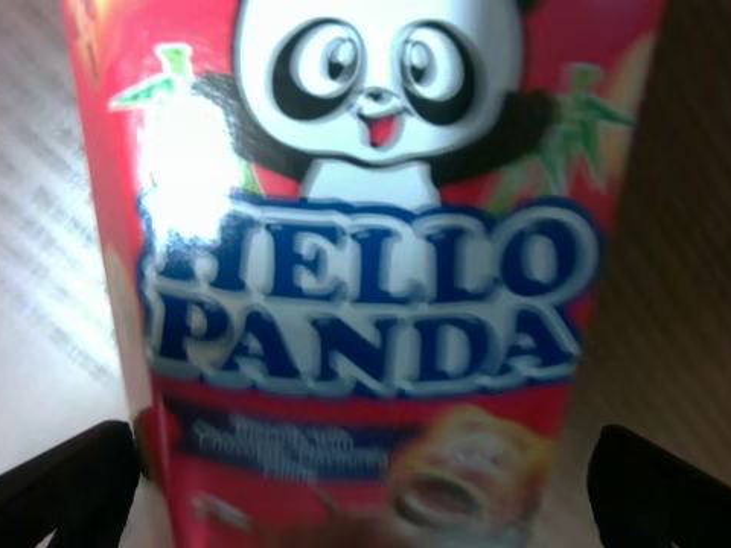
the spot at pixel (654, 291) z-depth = 11.2 cm
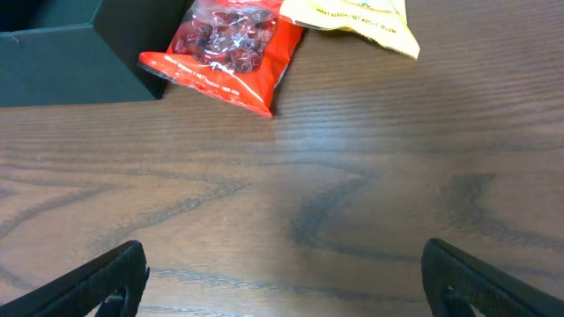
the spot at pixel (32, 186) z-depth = 23.1 cm
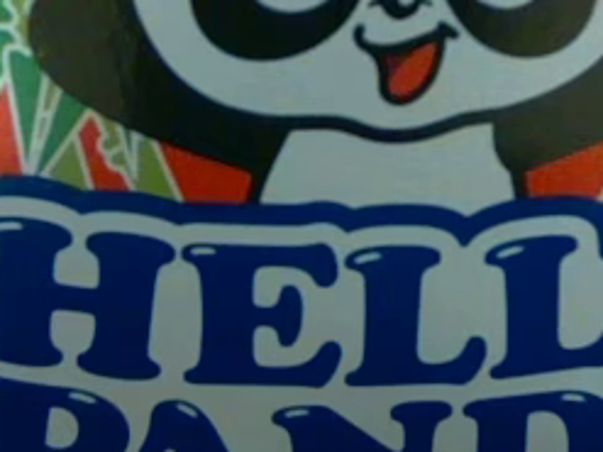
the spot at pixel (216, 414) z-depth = 6.1 cm
